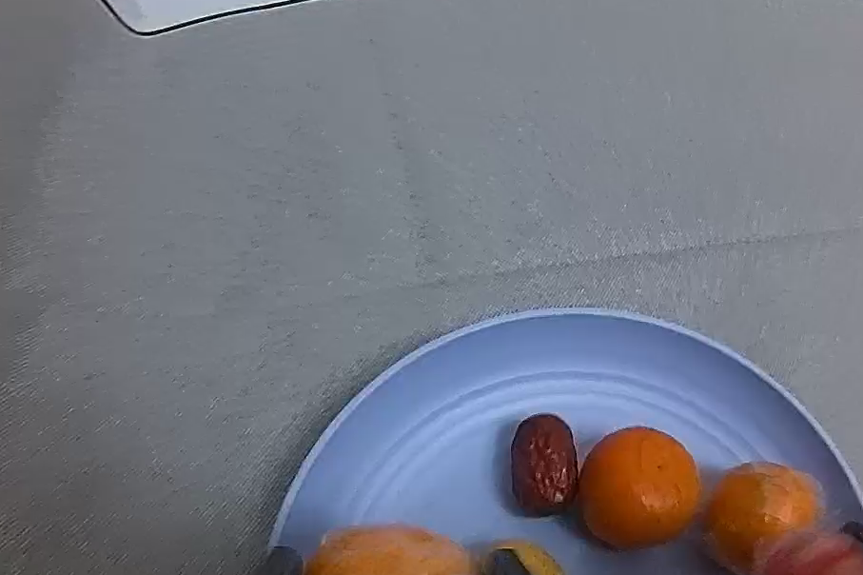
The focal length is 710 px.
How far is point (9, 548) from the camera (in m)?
0.177
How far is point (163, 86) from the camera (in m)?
0.309
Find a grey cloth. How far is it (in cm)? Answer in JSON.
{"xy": [104, 270], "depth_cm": 24.6}
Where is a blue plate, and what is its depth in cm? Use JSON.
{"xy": [416, 450], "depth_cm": 21.9}
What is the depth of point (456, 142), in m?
0.294
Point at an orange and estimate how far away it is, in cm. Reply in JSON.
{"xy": [637, 485], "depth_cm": 19.6}
